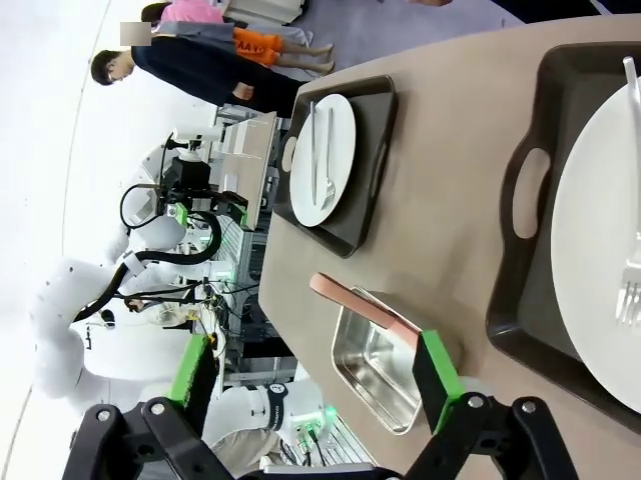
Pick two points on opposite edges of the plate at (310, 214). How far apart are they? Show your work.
Physical span ≈ 25.4 cm
Edges: (307, 226), (337, 94)
Span in the image = √((337 - 307)² + (226 - 94)²) = 135 px
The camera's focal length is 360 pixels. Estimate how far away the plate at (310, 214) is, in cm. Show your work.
Depth = focal length × physical span / span in the image = 360 × 25.4 / 135 = 67.7 cm
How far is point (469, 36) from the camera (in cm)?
37.6
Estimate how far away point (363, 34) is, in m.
2.205
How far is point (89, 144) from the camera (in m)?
3.950
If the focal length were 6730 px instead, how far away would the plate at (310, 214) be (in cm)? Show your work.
Depth = focal length × physical span / span in the image = 6730 × 25.4 / 135 = 1266.2 cm
